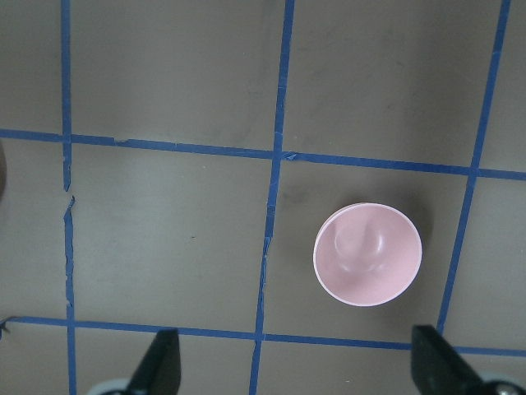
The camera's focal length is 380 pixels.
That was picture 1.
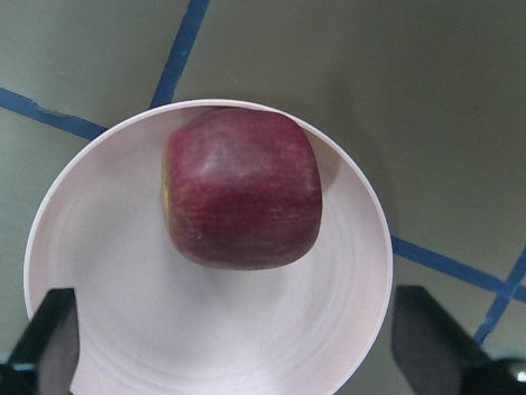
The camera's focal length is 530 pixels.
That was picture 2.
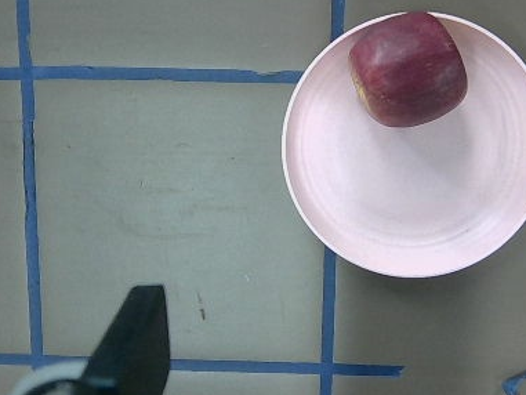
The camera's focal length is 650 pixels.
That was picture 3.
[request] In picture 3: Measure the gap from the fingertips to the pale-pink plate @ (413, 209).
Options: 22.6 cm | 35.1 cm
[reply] 35.1 cm
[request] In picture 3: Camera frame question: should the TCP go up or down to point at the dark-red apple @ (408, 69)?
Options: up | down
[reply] up
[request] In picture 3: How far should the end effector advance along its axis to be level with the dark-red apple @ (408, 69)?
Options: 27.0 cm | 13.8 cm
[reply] 27.0 cm
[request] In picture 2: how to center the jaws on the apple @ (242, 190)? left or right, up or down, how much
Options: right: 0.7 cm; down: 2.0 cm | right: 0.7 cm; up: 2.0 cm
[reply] right: 0.7 cm; up: 2.0 cm
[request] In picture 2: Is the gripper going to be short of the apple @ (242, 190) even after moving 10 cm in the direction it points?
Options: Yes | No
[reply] No
